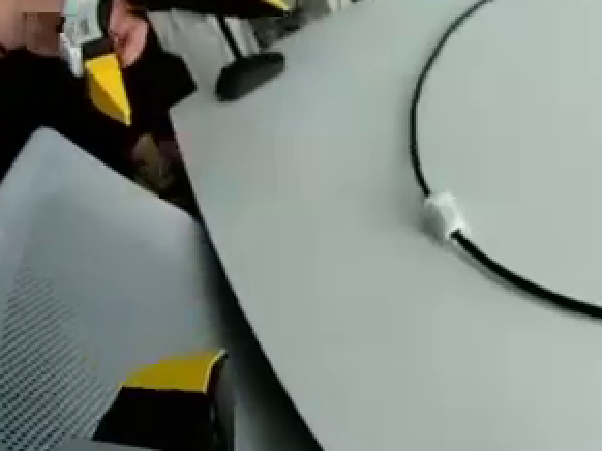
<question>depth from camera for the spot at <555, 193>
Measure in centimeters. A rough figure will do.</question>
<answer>Close to 25 cm.</answer>
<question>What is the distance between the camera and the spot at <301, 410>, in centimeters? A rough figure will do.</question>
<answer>That's 24 cm.</answer>
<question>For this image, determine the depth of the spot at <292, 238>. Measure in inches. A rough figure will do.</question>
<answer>13 in.</answer>
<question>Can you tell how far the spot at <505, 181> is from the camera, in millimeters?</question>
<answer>That's 278 mm.</answer>
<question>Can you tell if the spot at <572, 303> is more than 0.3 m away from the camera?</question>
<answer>no</answer>
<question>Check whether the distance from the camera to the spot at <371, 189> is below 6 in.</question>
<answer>no</answer>
